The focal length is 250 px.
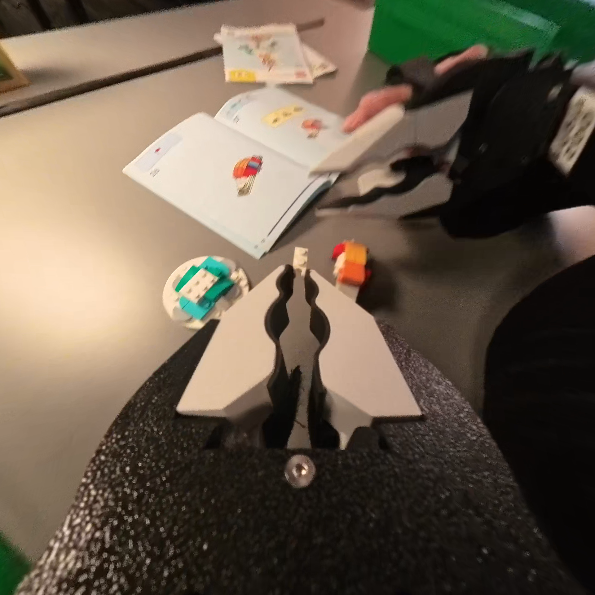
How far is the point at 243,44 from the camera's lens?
0.401m

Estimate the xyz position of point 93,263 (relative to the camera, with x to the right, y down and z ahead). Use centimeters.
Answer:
(-16.4, -2.7, 20.0)

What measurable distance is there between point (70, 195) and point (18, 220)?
0.044 metres

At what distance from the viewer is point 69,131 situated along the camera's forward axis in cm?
26.9

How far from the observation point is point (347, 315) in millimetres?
98

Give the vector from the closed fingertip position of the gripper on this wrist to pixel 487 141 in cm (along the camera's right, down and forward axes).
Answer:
(12.5, -8.8, 1.2)

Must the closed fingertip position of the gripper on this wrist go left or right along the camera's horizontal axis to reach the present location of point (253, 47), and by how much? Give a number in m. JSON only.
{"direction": "left", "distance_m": 0.070}

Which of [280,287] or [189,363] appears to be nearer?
[189,363]

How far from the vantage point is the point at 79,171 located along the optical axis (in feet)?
0.800

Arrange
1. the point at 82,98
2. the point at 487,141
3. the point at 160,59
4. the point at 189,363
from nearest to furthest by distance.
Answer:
1. the point at 189,363
2. the point at 487,141
3. the point at 82,98
4. the point at 160,59

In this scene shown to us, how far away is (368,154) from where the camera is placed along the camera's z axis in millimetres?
160

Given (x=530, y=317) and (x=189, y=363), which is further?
(x=530, y=317)

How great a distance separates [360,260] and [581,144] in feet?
0.455

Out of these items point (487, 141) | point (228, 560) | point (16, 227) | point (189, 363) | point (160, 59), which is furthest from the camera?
point (160, 59)

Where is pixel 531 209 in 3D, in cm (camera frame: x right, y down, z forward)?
(20.5, -7.7, 21.9)

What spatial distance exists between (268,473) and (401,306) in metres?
0.190

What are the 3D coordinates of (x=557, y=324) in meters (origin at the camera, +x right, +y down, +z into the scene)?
(0.162, 0.017, 0.156)

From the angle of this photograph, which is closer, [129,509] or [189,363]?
[129,509]

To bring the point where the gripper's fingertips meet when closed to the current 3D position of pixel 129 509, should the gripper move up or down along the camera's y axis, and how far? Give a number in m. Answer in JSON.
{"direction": "down", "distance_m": 0.053}

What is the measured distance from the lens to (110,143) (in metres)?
0.267

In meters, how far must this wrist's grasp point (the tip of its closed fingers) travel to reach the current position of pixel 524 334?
0.163

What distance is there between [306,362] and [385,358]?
0.355 feet

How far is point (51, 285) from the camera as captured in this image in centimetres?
18.8

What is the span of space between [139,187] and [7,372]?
179mm

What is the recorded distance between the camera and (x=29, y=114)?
10.80 inches

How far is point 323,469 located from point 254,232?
203 mm

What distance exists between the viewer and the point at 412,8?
366 millimetres
